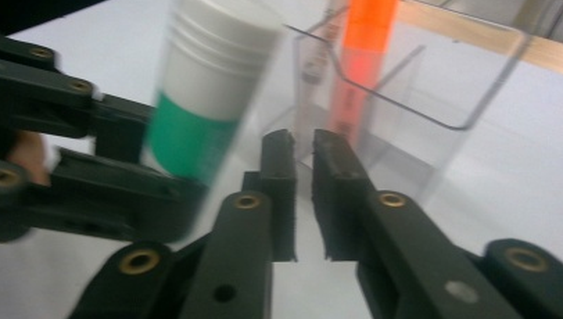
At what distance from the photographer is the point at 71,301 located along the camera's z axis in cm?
16.2

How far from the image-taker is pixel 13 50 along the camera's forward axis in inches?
4.07

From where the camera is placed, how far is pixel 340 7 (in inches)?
6.56

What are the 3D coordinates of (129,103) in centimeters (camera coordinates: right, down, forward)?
(-5.3, -2.0, 10.5)

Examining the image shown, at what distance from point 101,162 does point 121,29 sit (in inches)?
13.81

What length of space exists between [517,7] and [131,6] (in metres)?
2.196

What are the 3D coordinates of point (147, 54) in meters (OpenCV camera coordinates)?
(-0.144, -0.113, 0.321)

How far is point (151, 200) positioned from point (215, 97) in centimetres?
3.3

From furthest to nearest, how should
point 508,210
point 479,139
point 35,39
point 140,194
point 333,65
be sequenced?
point 35,39 → point 479,139 → point 508,210 → point 333,65 → point 140,194

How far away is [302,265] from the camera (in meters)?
0.171

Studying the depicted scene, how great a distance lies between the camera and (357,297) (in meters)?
0.159

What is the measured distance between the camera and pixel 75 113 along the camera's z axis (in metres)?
0.104

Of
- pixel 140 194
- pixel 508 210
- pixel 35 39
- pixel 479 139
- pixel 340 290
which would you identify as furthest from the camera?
pixel 35 39

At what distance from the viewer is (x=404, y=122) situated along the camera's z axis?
0.127m

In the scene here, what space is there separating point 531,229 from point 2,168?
0.246 metres

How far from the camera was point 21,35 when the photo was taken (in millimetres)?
360

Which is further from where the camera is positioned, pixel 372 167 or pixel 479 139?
pixel 479 139

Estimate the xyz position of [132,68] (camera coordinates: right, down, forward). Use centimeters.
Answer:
(-15.2, -9.3, 30.4)

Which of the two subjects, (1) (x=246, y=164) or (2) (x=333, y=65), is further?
(1) (x=246, y=164)

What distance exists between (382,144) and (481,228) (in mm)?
94

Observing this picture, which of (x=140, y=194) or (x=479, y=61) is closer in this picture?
(x=140, y=194)

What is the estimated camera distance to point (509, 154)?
21.6cm

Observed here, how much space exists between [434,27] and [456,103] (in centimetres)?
4.3
